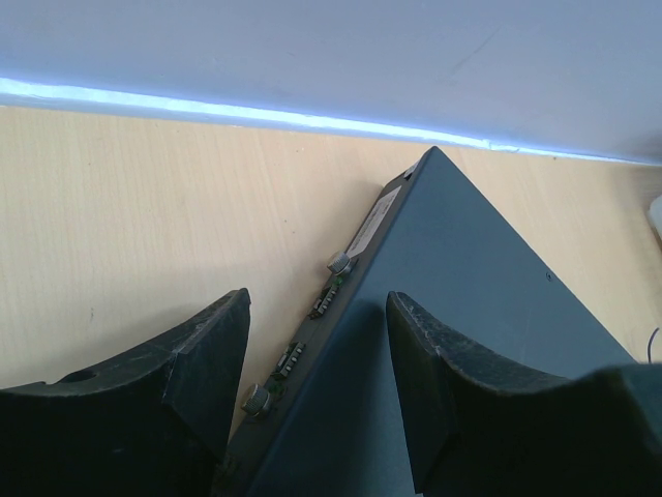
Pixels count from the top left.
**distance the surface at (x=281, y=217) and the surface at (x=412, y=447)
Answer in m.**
Around 0.119 m

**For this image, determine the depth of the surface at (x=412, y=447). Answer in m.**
Around 0.107 m

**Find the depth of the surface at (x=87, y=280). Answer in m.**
Around 0.141 m

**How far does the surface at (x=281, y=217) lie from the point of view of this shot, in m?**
Around 0.193 m

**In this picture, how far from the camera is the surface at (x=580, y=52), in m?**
Around 0.247 m

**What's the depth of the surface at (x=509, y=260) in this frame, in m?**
Around 0.208 m

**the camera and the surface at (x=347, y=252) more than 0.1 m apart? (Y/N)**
Y

